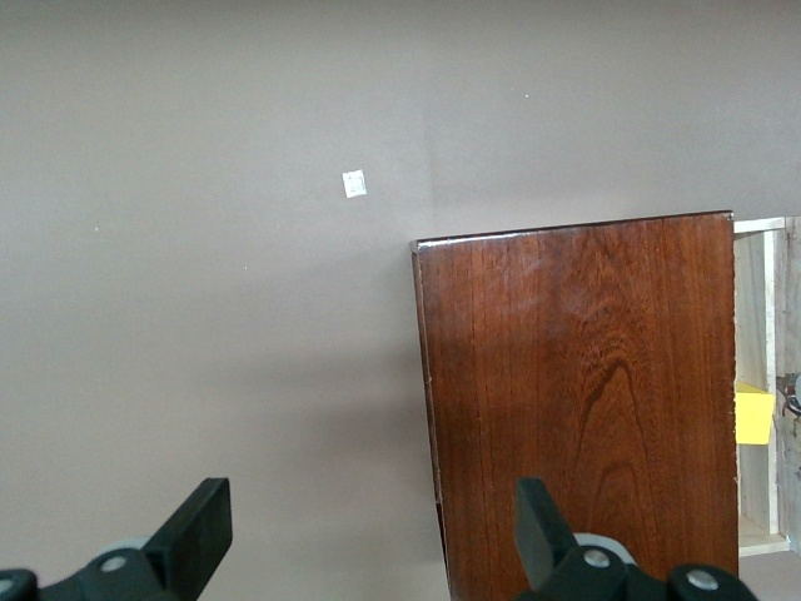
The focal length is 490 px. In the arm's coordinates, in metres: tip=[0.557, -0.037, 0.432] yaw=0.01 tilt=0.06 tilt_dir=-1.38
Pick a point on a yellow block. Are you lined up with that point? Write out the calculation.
Yellow block: at (755, 403)
Spot straight below the gripper: (392, 305)
Offset right in the image ≈ 0.340 m
Offset up in the image ≈ -0.075 m
Image right, in the arm's axes = (cos(yaw), sin(yaw)) = (cos(0.01), sin(0.01)) = (1.000, 0.010)
Image up, in the arm's axes = (-sin(yaw), cos(yaw)) = (-0.010, 1.000)
Move = offset right × image right + offset up × image up = 0.340 × (1.000, 0.010) + (-0.075) × (-0.010, 1.000) = (0.341, -0.072) m
New position = tip + move = (0.557, -0.037) + (0.341, -0.072) = (0.898, -0.109) m
Distance to move = √(0.341² + (-0.072)²) = 0.349 m
Lined up (within 0.02 m)? 0.349 ≥ 0.02, so no
